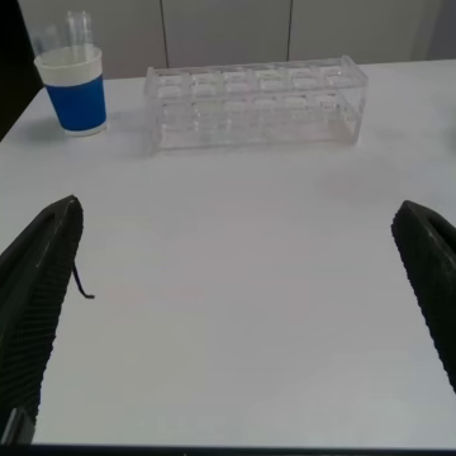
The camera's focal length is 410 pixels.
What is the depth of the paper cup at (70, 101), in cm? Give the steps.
Real span: about 10.2 cm
Edges: (66, 47), (74, 134)
Apparent span = sqrt((74 - 66)^2 + (134 - 47)^2) = 87 px
Depth = focal length * real span / apparent span = 410 * 10.2 / 87 = 48.1 cm
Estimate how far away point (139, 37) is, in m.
1.277
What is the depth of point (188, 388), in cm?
25.9
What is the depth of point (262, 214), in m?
0.381
